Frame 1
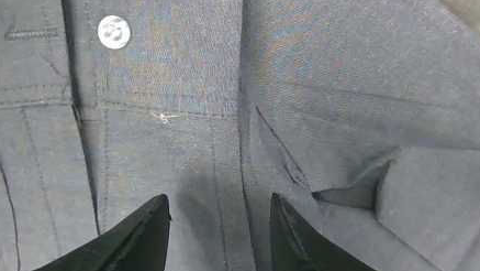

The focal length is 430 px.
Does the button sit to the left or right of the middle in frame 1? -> left
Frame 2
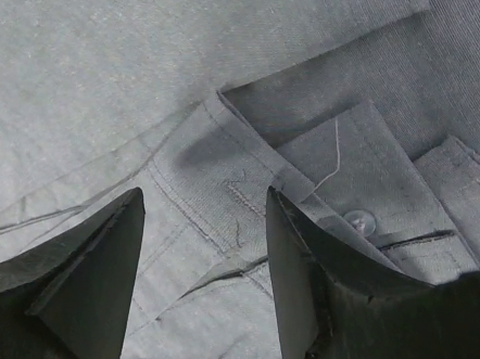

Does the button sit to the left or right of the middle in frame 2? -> right
